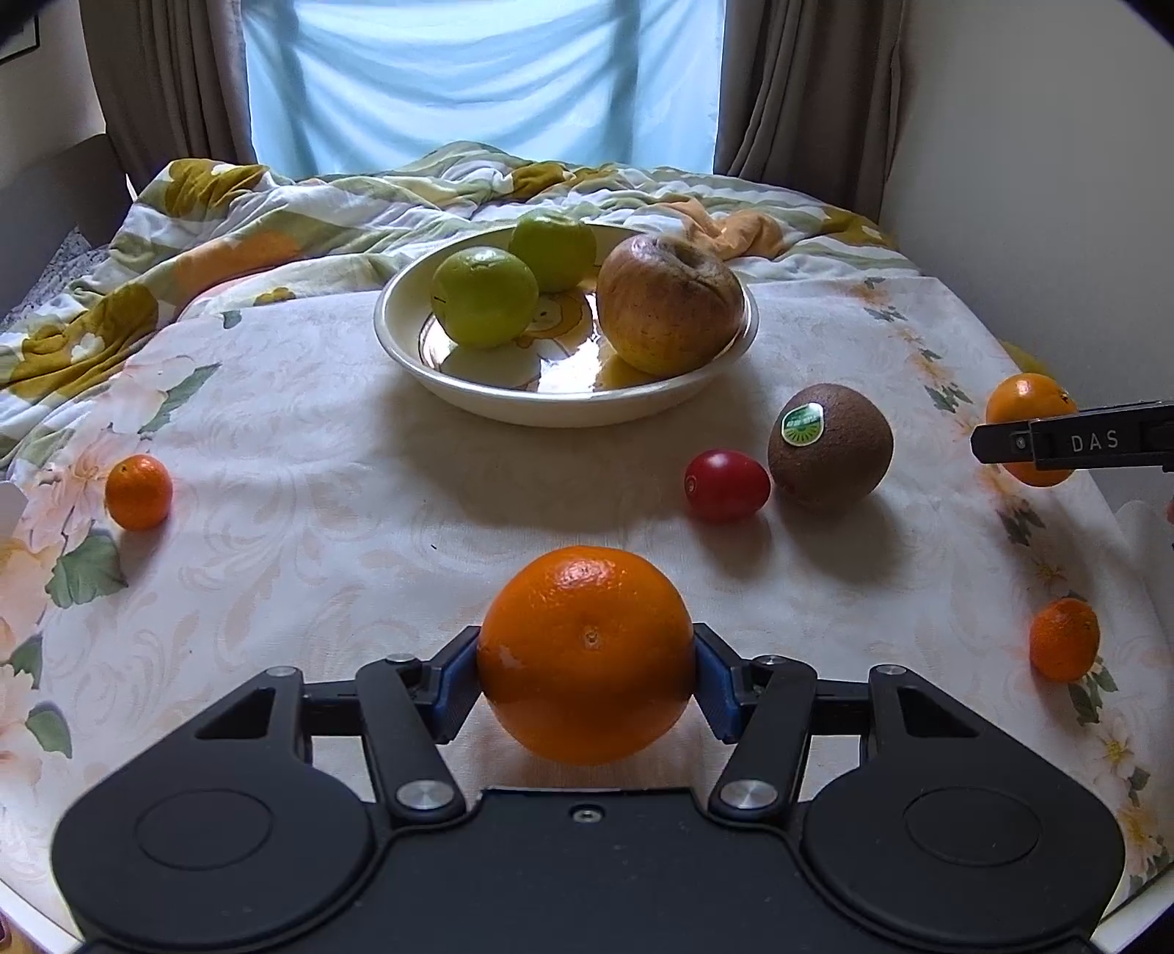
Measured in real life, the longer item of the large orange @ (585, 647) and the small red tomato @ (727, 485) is the large orange.
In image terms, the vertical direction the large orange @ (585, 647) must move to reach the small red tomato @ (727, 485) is up.
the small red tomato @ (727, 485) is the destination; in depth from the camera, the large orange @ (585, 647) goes farther
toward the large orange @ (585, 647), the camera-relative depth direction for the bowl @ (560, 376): closer
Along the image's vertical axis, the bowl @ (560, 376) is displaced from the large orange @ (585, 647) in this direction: up.
